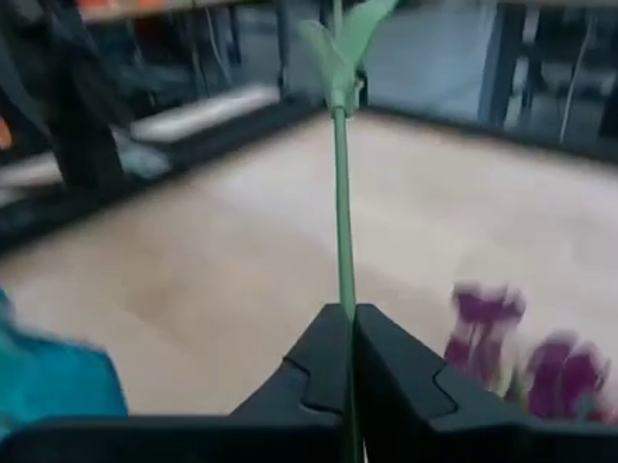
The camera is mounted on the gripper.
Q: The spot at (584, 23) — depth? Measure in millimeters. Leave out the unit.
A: 2298
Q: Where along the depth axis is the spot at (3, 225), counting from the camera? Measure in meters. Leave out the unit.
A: 0.389
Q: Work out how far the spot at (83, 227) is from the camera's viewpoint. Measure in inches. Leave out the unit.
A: 16.7
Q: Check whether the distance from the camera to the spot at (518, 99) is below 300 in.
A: yes
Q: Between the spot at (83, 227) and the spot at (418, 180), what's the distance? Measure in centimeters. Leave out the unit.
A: 33.4
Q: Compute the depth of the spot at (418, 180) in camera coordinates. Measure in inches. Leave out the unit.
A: 18.8
